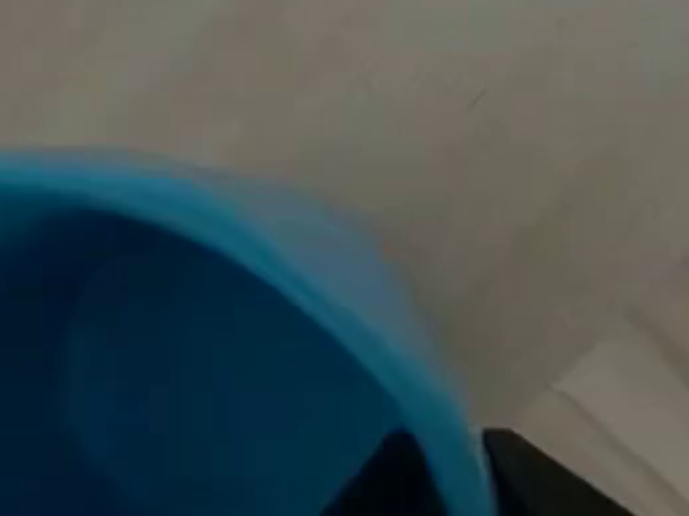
Input: I want to know how far the surface at 581,336 is from the camera.
Output: 6.4 inches
Input: Between the surface at 198,43 and the surface at 472,83, how far is it?
Output: 2.1 inches
Input: distance camera the surface at 472,83
Output: 6.3 inches
Input: What's the distance to the surface at 647,107 from the camera position?
Output: 6.1 inches
Input: In this picture, how far from the camera is the surface at 198,43?
Output: 6.7 inches
Input: I want to know how far the surface at 575,67 is from the camera.
Output: 6.1 inches
